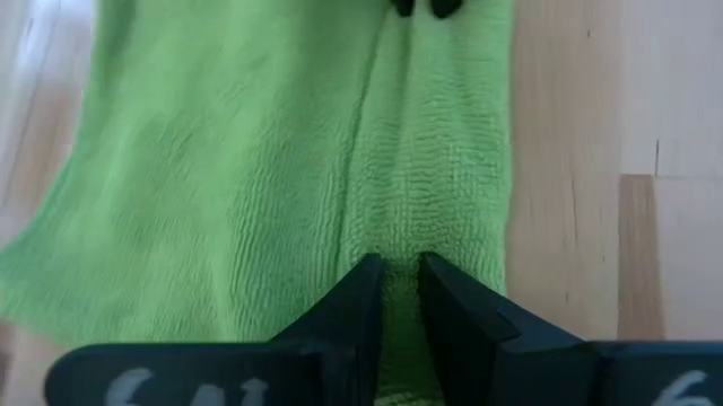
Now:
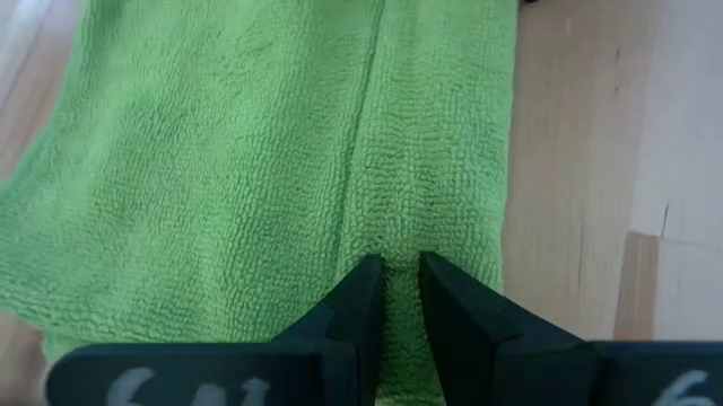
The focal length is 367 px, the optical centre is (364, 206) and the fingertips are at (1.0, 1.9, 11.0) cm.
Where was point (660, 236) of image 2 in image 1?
[654, 174]
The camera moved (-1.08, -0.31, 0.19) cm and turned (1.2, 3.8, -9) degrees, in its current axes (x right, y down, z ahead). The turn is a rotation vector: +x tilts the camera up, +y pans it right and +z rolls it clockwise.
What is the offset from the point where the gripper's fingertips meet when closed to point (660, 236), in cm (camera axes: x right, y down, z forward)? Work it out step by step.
Same point in image 1: (654, 174)
Lens distortion: small
Corrected for the turn = (654, 174) rotated by (-1.2, -3.8, 9) degrees = (617, 225)
Shift in x = 617 − 660 = -43 px
Pixels from centre = 617 − 364 = 253 px
Depth = (focal length × move right − pixels from centre × move ahead) / shift = (367 × (-1.08) − 253 × 0.19) / (-43) = (-396.36 − 48.07) / (-43) = -444.43 / (-43) = 10.3 cm
Right of the camera = (x − centre x) × depth / focal length = (660 − 364) × 10.3 / 367 = 8.3 cm
Down from the camera = (y − centre y) × depth / focal length = (236 − 206) × 10.3 / 367 = 0.8 cm
From the fingertips = (right, down, depth) − fingertips = (8.3, 0.8, 10.3) − (1.0, 1.9, 11.0) = (7.3, -1.1, -0.7) cm
If I closed now, would that point be between the fingertips? no
